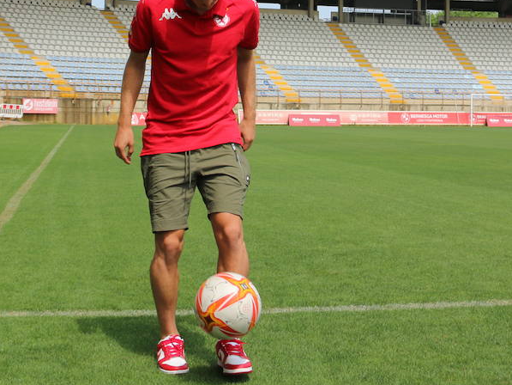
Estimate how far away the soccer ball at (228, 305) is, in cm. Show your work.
Endpoints: (195, 305), (261, 305)
Real size ≈ 28.8 cm
Size in pixels = 261 − 195 = 66 px
Focal length ≈ 790 px
Depth = focal length × real size / size in pixels = 790 × 28.8 / 66 = 344.7 cm
